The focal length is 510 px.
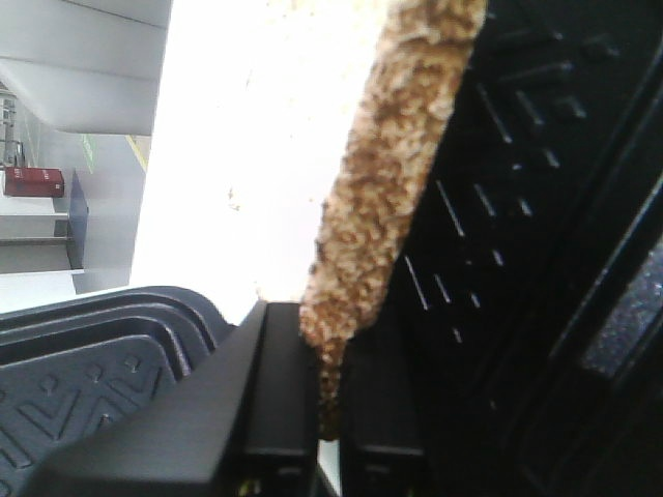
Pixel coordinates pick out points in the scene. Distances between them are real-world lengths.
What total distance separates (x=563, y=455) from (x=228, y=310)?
0.959 feet

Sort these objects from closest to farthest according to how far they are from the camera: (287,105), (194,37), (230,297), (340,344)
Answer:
1. (340,344)
2. (287,105)
3. (230,297)
4. (194,37)

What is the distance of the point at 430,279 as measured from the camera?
141mm

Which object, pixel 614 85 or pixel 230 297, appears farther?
pixel 230 297

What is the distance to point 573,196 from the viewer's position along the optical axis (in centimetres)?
10.6

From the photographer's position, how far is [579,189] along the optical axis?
0.105 m

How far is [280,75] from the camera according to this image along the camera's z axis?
16.9cm

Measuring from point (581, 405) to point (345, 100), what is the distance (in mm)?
84

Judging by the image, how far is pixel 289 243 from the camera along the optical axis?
14.7 centimetres

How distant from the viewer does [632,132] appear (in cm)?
9.7

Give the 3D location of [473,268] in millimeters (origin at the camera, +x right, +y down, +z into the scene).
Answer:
(36, 11, 128)

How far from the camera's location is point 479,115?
0.415 feet

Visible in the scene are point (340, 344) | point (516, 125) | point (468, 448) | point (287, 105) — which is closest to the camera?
point (468, 448)

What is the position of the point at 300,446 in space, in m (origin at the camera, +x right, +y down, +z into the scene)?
(-0.004, 0.032, 0.073)

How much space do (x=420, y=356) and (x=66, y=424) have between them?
0.113 m

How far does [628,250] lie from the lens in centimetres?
9.7

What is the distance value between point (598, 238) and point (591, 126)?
2.3cm

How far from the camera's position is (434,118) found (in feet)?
0.263

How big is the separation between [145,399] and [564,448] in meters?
0.113

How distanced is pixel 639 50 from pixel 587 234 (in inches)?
1.41

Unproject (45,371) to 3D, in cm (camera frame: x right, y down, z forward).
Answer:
(-9.1, 4.6, 16.2)

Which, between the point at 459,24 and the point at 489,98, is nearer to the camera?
the point at 459,24
